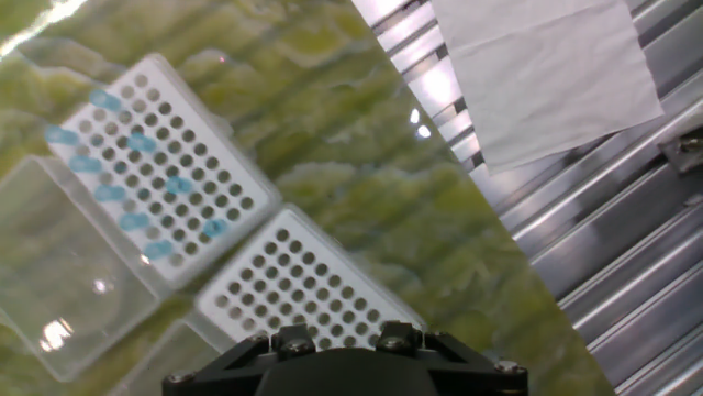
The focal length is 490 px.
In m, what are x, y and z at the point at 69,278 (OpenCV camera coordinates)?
(-0.197, 0.059, 0.345)

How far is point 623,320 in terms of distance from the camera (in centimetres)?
37.1

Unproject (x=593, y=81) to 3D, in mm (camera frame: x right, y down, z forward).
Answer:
(177, -82, 369)

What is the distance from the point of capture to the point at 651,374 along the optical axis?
37.1cm

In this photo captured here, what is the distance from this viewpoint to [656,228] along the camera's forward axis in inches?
14.66

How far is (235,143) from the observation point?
35.2 cm

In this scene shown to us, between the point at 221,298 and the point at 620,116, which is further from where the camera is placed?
the point at 620,116

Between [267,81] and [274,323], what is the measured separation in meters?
0.168

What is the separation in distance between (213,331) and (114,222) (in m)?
0.104

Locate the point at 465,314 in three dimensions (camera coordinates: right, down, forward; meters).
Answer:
(0.080, 0.088, 0.362)

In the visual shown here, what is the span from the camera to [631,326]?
1.217ft

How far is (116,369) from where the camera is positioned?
0.347 meters

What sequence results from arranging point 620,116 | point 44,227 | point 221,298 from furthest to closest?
point 620,116
point 44,227
point 221,298

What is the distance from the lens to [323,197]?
0.356 metres

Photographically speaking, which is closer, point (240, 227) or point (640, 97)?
point (240, 227)

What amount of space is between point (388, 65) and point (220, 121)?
127mm

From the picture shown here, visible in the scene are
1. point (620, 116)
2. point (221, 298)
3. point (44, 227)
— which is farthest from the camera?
point (620, 116)

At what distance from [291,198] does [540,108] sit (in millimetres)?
194

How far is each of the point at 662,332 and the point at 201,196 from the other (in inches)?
13.64

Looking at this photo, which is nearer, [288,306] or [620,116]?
[288,306]

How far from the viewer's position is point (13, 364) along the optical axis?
1.126 feet

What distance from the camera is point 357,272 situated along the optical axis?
30.8cm

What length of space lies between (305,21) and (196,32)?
78mm
